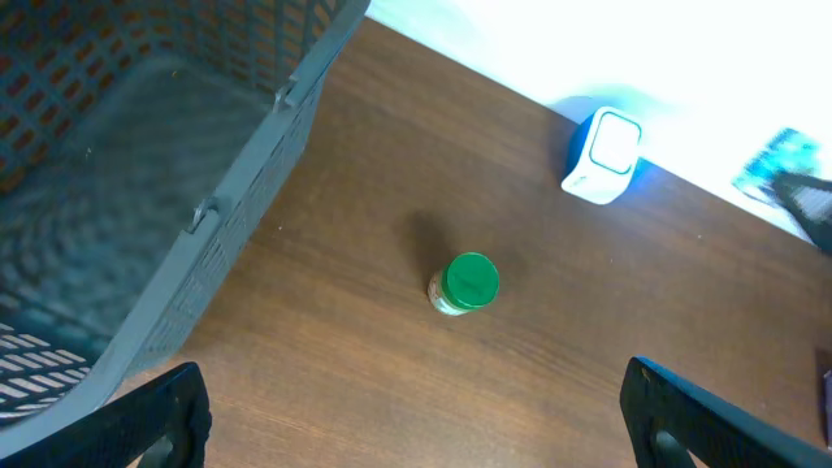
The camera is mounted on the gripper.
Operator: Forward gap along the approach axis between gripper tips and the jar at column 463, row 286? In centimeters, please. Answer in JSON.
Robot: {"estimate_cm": 34.4}
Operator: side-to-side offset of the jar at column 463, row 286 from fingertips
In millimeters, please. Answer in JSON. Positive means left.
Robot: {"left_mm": -52}
